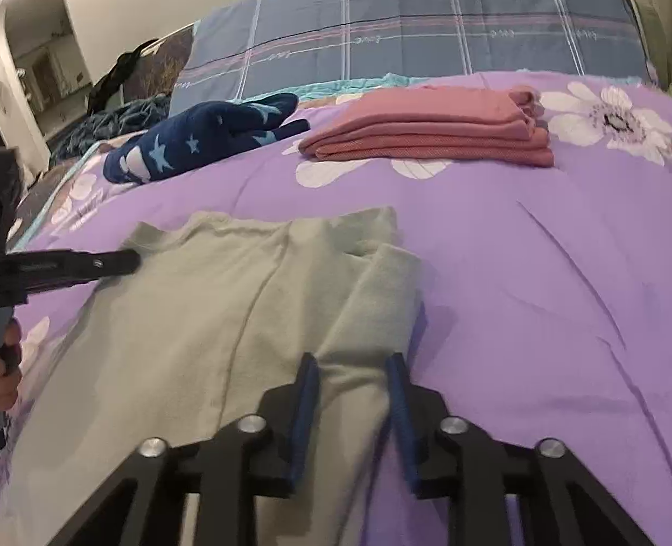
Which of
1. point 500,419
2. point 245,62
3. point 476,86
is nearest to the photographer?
point 500,419

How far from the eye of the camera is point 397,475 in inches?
3.56

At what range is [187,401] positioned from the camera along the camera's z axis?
122mm

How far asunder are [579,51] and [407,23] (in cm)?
47.7

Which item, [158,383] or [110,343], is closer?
[158,383]

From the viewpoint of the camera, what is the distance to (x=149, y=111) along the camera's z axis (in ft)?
3.182

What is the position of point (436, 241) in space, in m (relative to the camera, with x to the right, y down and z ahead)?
(0.051, -0.016, 0.162)

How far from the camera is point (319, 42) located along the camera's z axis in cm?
76.0

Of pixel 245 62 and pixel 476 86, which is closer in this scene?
pixel 476 86

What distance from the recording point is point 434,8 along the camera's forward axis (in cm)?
66.1

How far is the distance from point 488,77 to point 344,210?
0.467 metres

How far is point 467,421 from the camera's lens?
77 mm

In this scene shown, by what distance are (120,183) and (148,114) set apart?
62.8 centimetres

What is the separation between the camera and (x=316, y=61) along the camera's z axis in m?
0.765

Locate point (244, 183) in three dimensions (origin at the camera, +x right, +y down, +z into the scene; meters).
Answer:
(-0.082, -0.080, 0.280)

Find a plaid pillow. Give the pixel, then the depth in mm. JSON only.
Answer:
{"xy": [431, 19], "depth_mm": 671}

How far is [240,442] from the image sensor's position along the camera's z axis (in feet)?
0.236

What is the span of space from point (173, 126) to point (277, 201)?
11.42 inches
